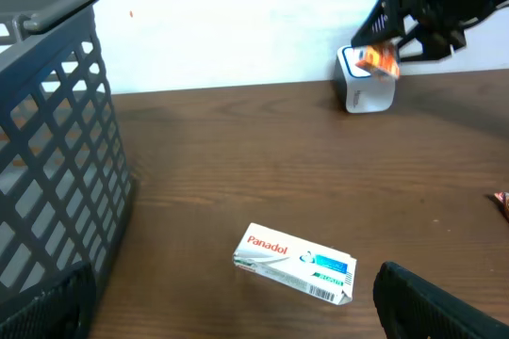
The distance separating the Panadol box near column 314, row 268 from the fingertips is 10.2in.
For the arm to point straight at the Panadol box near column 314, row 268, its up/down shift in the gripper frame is 6.6in down.
